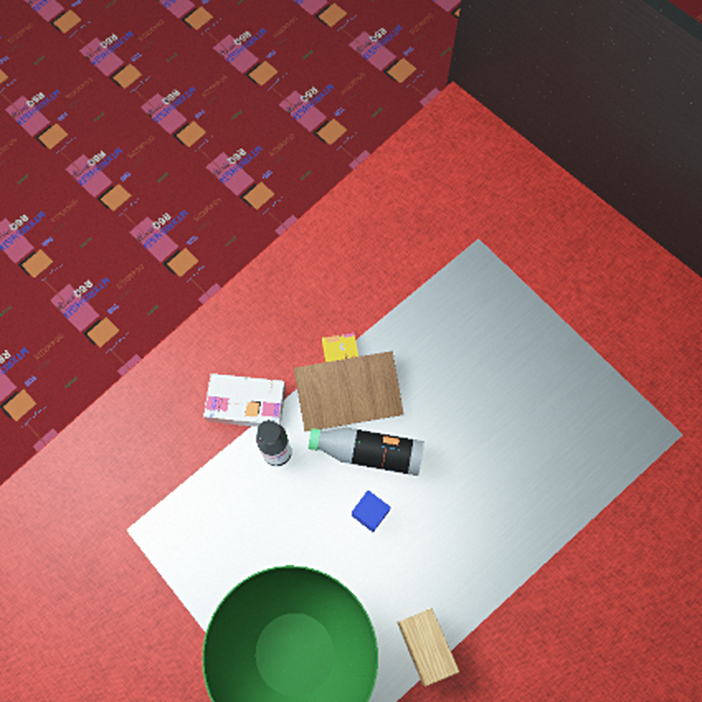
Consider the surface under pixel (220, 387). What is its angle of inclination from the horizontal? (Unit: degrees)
0
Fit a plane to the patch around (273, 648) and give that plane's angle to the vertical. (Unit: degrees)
90
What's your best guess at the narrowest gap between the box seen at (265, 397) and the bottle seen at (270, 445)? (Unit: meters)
0.012
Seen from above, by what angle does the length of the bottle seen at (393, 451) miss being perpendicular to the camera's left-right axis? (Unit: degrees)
80
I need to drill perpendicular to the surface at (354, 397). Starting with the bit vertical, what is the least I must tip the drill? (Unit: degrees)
16
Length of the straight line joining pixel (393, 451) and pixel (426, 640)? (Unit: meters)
0.246
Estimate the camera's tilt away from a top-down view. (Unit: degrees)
19
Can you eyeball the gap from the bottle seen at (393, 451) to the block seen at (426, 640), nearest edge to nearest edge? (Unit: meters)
0.176
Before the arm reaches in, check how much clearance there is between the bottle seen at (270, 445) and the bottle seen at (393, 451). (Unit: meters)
0.025
